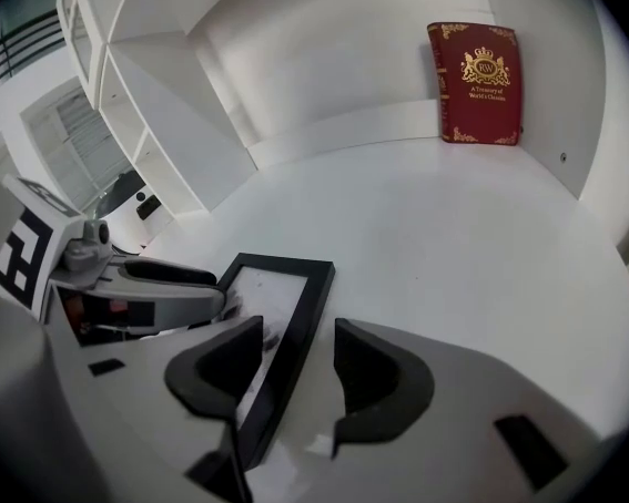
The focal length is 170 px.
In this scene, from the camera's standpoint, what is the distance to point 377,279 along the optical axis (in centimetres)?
12.7

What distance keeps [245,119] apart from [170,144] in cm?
28.8

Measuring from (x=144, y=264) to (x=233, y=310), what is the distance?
0.10 meters

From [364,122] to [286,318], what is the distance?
0.40 metres

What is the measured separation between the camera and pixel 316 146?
383mm

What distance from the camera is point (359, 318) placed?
112 mm

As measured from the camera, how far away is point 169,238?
371 mm

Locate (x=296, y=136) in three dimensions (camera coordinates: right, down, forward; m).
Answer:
(-0.042, -0.299, 0.378)

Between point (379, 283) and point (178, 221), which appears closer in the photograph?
point (379, 283)

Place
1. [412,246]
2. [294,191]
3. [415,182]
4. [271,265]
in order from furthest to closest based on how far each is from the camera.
[294,191]
[415,182]
[271,265]
[412,246]

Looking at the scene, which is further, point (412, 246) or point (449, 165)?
point (449, 165)

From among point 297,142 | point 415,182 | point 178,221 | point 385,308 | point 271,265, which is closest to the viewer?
point 385,308

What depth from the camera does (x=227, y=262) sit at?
0.20 m

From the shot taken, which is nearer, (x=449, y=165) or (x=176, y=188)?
(x=449, y=165)

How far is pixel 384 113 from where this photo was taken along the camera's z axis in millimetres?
275

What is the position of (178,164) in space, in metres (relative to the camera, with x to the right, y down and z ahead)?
(-0.303, -0.192, 0.275)

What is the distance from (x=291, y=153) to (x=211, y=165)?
218mm

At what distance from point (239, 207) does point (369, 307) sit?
306 mm

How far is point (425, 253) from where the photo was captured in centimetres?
12.7

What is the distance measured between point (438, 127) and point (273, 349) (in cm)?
45.1

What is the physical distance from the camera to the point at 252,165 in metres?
0.47

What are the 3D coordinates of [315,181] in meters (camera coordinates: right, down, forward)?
(0.003, -0.124, 0.279)

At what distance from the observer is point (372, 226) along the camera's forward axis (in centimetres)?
16.6
